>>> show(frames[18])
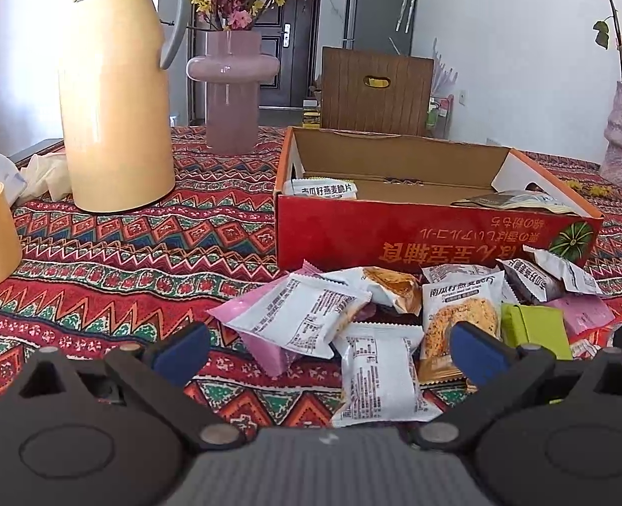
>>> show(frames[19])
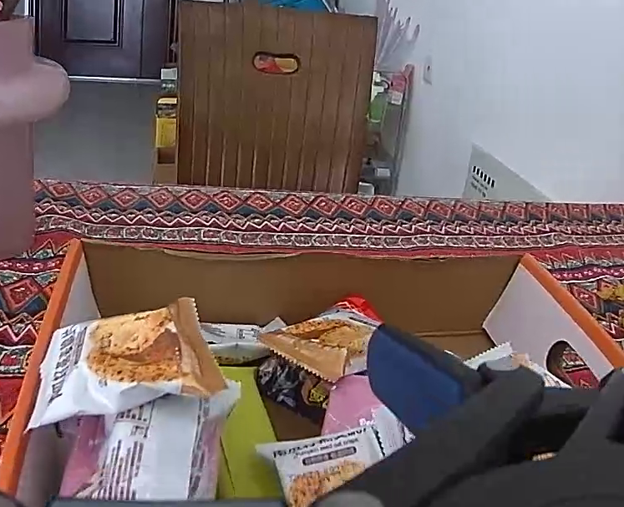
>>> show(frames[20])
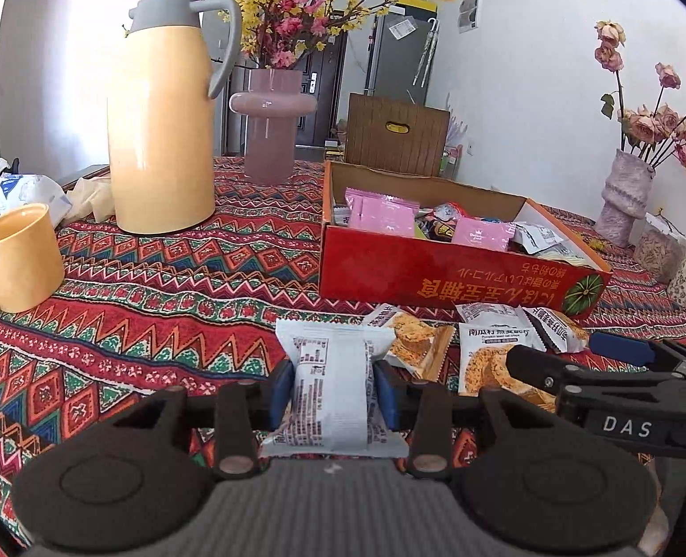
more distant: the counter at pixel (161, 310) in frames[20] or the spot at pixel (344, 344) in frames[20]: The counter at pixel (161, 310) in frames[20].
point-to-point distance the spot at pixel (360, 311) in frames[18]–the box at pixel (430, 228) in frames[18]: 10 centimeters.
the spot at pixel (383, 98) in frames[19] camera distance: 200 centimeters.
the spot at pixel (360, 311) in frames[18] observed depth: 26 centimeters.
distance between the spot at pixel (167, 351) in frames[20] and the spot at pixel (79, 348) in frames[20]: 8 centimeters.
